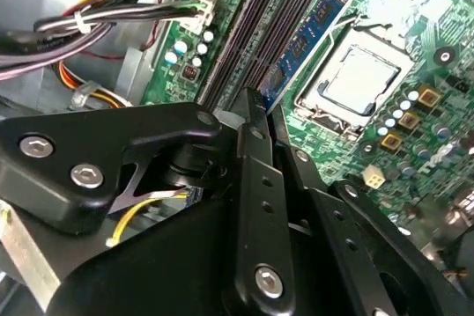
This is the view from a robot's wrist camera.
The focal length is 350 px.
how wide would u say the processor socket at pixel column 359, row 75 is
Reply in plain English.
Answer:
The processor socket at pixel column 359, row 75 is roughly 6.6 cm across.
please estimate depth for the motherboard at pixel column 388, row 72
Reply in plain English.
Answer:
In this image, the depth of the motherboard at pixel column 388, row 72 is roughly 21.1 cm.
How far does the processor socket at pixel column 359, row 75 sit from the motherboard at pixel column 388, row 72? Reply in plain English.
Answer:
Measured point to point, the motherboard at pixel column 388, row 72 and the processor socket at pixel column 359, row 75 are 1.7 cm apart.
